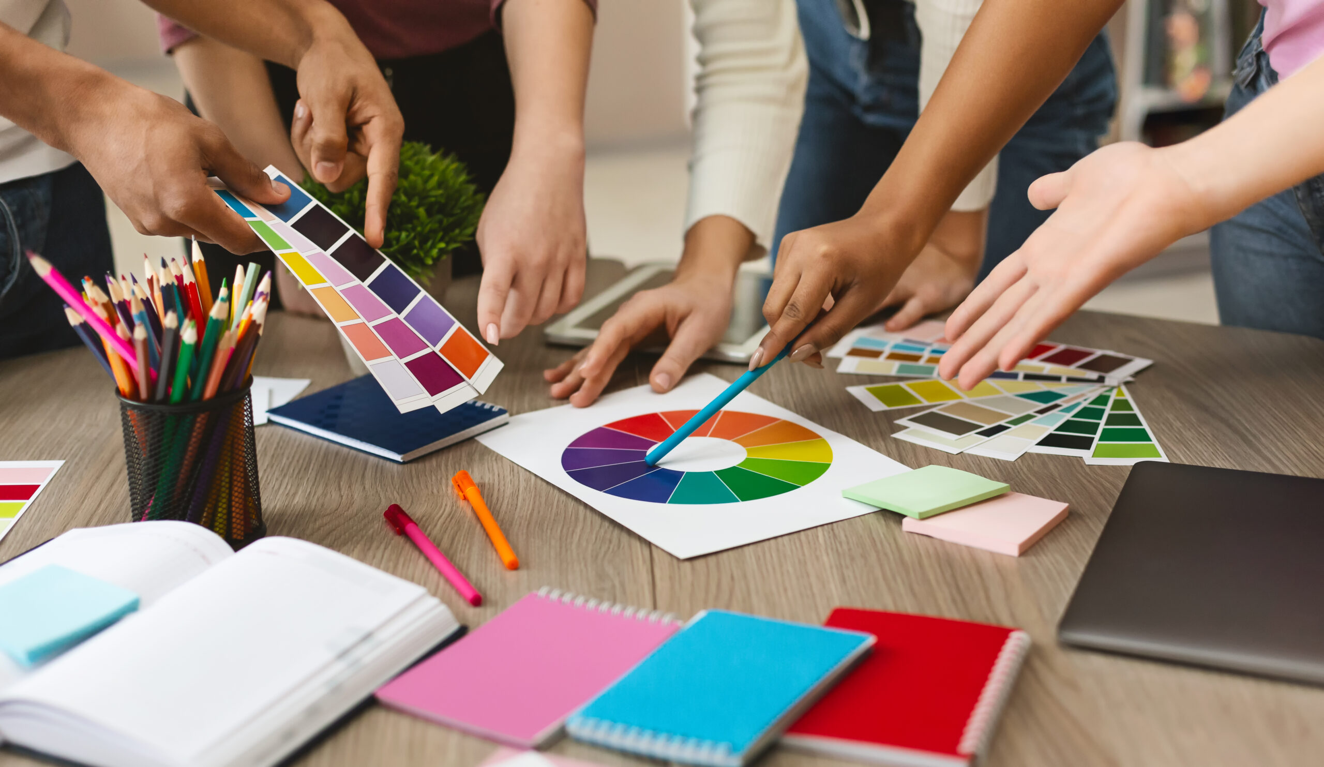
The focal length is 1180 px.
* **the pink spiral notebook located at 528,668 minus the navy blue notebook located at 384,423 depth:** -276 mm
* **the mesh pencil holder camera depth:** 630 mm
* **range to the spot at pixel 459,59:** 1154 mm
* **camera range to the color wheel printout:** 733 mm
